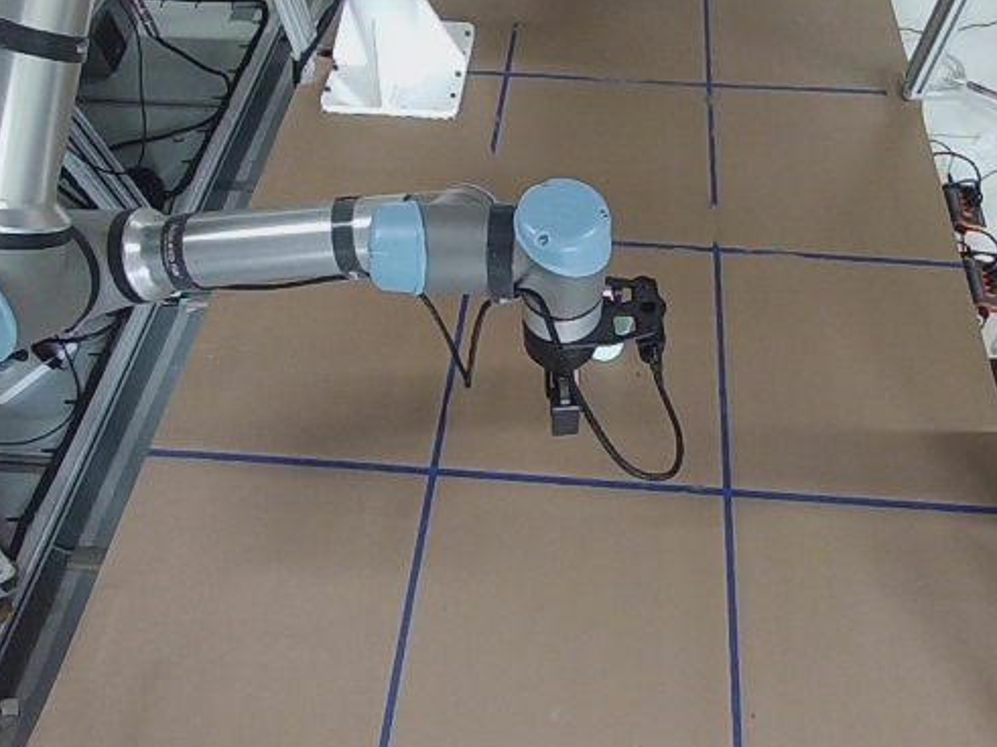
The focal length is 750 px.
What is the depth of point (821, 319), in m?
1.161
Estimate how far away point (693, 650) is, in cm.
89.8
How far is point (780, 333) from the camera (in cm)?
115.0
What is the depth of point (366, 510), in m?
0.994
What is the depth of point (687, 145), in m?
1.373
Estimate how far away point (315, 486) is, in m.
1.012
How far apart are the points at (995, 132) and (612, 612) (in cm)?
121.9
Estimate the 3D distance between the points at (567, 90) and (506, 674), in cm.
100.1
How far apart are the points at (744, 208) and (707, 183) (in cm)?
8.0
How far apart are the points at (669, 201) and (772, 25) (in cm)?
54.2
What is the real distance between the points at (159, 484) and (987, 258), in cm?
134.2
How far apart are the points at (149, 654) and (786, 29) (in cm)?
150.7
